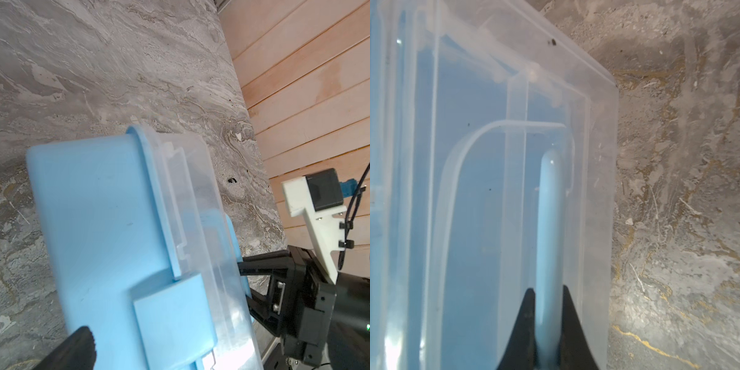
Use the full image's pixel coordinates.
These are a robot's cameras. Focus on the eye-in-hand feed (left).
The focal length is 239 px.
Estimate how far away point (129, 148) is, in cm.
16.6
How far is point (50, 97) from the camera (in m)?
0.278
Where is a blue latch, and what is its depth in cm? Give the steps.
Pixel: (171, 317)
Edges: (141, 335), (212, 317)
Size in pixels = √((212 - 141)² + (335 - 317)²) = 73 px
True size ≈ 4.7 cm
Depth = focal length × true size / size in pixels = 239 × 4.7 / 73 = 15.4 cm
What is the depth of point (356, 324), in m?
0.200
